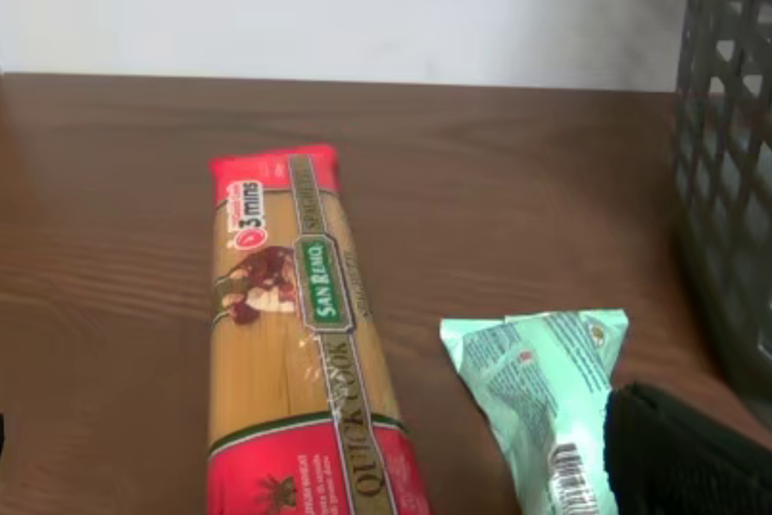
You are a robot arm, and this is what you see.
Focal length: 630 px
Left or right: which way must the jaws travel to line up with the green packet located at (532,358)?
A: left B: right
B

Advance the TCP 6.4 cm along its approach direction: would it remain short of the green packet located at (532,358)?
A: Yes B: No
A

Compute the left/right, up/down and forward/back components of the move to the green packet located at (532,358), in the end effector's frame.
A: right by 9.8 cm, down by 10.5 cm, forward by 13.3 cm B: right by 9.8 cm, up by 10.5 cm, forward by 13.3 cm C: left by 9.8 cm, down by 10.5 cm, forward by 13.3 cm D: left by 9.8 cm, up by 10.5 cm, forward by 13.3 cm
A

